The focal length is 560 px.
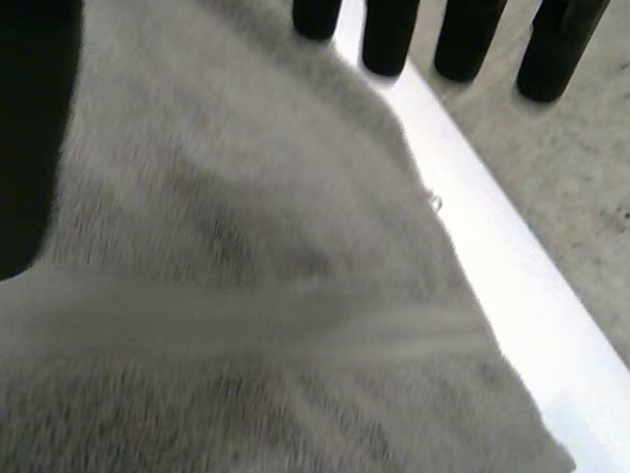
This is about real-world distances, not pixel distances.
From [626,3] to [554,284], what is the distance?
9.98 inches

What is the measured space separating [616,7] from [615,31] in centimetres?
2.0

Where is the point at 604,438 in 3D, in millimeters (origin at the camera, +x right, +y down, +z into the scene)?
(196, 138, 379)

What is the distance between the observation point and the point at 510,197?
560 mm

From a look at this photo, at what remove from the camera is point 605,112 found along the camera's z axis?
50.3 centimetres

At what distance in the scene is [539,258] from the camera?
519 mm

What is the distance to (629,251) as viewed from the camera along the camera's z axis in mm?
498

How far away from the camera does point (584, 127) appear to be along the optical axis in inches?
20.27

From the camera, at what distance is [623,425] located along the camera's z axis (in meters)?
0.417

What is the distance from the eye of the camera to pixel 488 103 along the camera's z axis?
57.0cm

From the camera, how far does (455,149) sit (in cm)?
54.6

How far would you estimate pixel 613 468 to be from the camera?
36.3 centimetres

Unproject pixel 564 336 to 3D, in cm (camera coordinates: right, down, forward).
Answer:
(19.9, 8.0, 44.5)

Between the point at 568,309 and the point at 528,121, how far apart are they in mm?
186

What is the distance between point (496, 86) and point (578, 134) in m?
0.096

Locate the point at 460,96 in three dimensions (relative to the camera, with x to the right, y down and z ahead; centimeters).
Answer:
(15.4, -14.9, 59.0)
